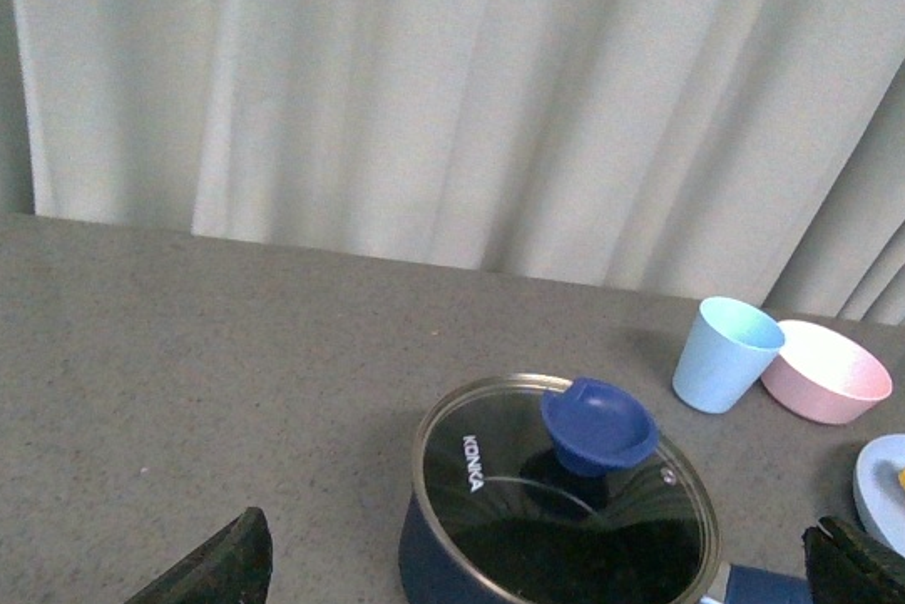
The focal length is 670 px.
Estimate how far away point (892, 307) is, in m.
0.84
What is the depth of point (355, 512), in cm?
41.5
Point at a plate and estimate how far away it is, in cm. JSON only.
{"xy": [894, 519], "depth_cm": 51.5}
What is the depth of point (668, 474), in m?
0.37
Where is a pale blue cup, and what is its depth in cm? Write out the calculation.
Pixel: (711, 352)
Edges: (708, 412), (749, 305)
Apparent size = √((749 - 708)² + (412 - 305)²) = 115 px
Physical size ≈ 10.3 cm
Distance = focal length × physical size / apparent size = 670 × 10.3 / 115 = 60.0 cm
